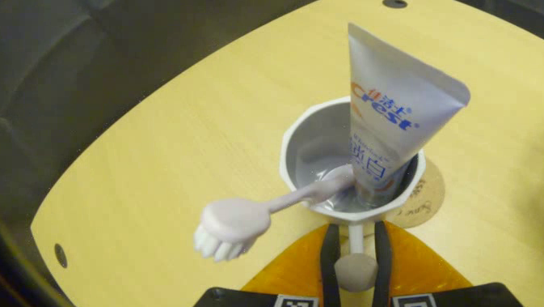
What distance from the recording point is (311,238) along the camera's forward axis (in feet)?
0.44

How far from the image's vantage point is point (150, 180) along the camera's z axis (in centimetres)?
37.9

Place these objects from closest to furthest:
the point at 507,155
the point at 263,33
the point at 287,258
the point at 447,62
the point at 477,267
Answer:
the point at 287,258 < the point at 477,267 < the point at 507,155 < the point at 447,62 < the point at 263,33

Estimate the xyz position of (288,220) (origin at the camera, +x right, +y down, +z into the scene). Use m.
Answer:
(0.015, 0.089, 0.294)

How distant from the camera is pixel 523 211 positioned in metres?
0.20

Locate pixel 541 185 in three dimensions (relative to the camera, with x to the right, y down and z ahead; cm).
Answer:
(34.4, 7.1, 20.2)

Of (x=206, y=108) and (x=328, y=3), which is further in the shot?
(x=328, y=3)

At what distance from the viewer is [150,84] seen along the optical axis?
47.9 cm

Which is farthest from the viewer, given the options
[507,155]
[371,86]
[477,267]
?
[507,155]

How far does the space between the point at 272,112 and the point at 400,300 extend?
34.5cm

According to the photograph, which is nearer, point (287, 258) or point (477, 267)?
point (287, 258)

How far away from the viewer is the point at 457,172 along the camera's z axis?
258mm

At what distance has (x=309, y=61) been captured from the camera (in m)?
0.42

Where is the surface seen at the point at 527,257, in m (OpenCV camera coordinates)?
(0.278, 0.166, 0.171)

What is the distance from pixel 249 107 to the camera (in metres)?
0.40

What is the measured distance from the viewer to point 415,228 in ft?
0.81

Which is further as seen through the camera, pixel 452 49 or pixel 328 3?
pixel 328 3

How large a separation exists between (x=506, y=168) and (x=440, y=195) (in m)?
0.11

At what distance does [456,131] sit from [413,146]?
28.2 centimetres

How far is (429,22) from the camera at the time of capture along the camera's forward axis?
0.42m

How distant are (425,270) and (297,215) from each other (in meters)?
0.22

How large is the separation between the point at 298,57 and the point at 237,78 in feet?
0.39

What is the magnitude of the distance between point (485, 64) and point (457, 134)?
20.8cm
